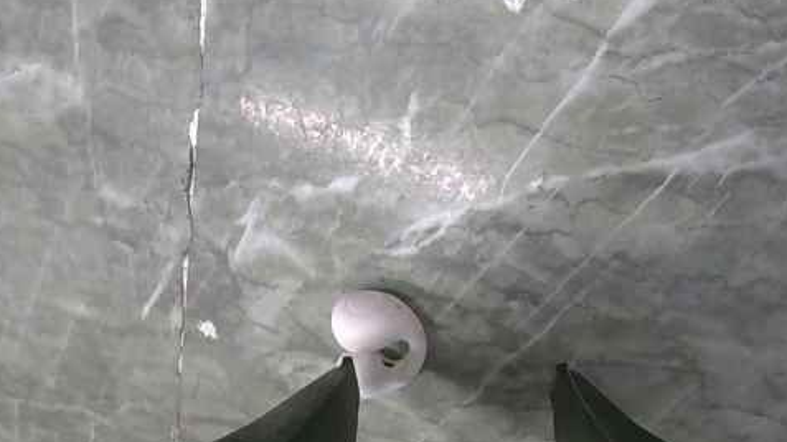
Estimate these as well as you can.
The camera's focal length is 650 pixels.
- measured fingertip distance to the tiny white plastic earbud at column 377, row 330: 0.022 m
